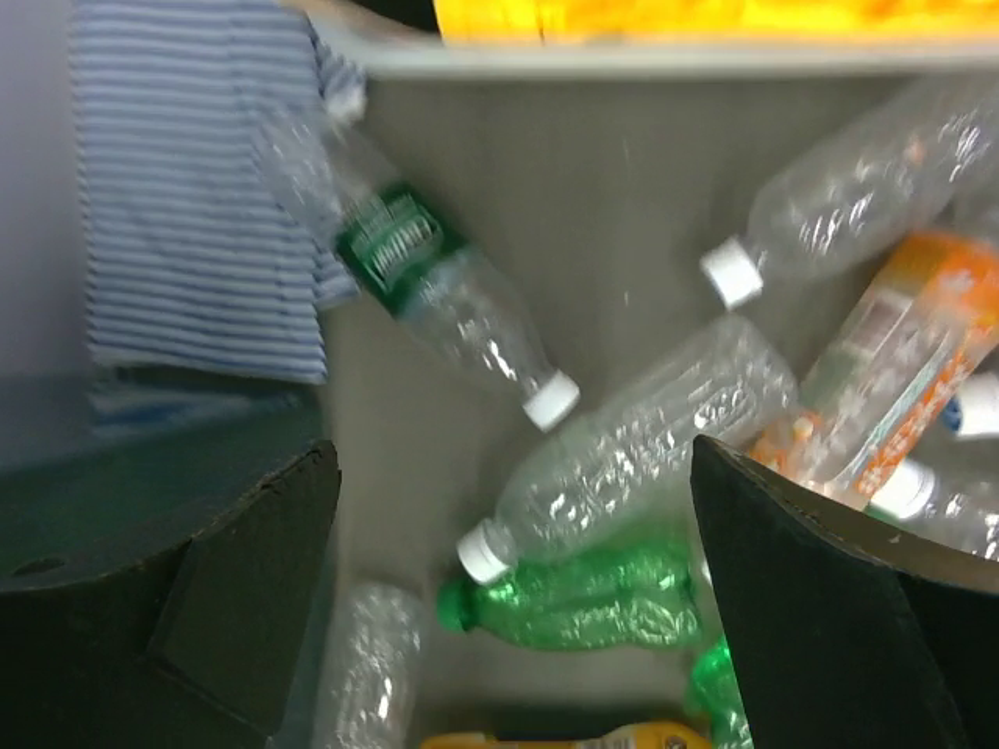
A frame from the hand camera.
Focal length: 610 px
If a box is put right beside the green cap at x=453, y=596 on its right-hand side in the picture, is it horizontally closer to the green bottle at x=618, y=593 than the green cap at x=453, y=596 is?
Yes.

Using only one horizontal arrow key, which one, left or right, walks a crosshair from the green cap at x=453, y=596 onto the green bottle at x=618, y=593?
Right.

